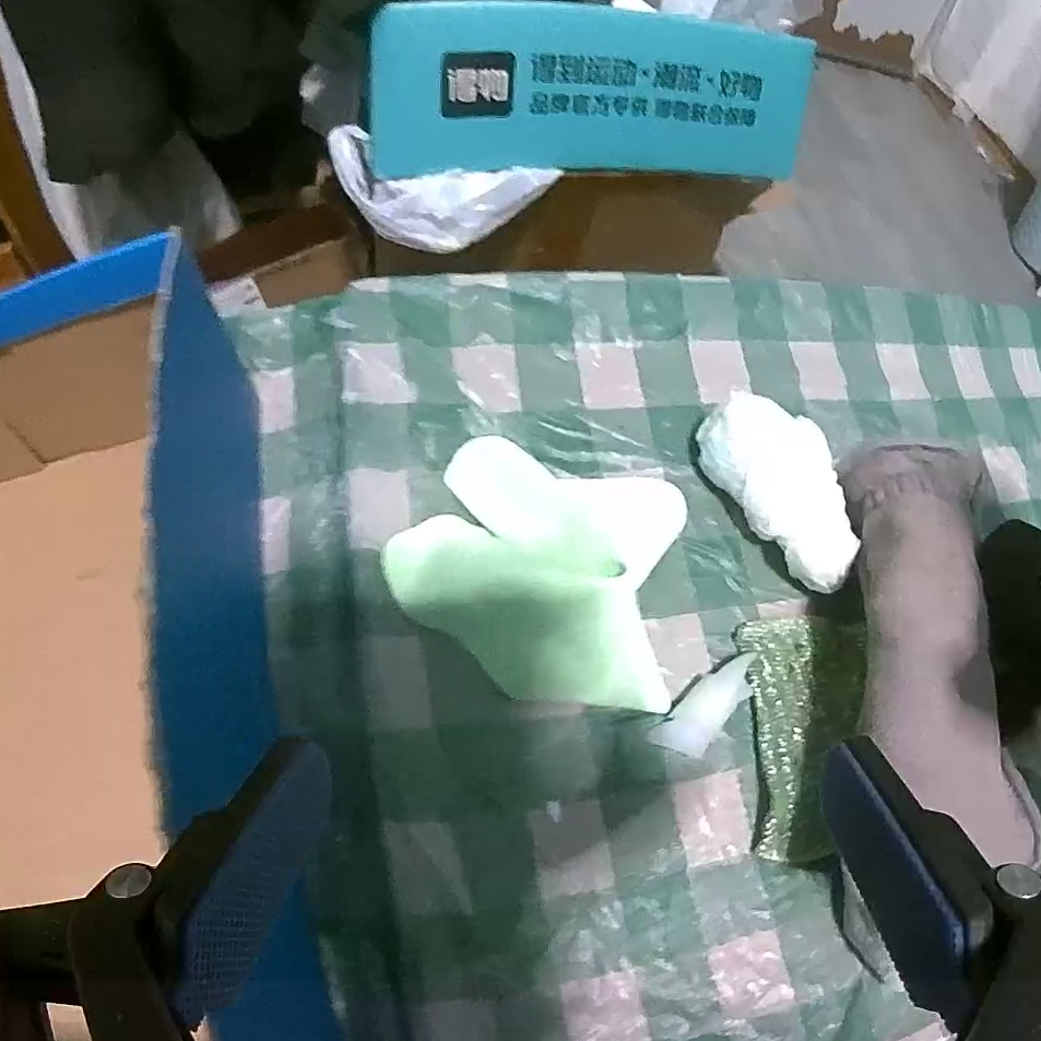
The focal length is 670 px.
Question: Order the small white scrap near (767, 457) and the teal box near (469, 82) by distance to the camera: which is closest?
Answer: small white scrap

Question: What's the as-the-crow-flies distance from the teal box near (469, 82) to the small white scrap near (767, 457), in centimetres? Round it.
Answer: 34

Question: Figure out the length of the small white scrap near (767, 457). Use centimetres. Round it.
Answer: 9

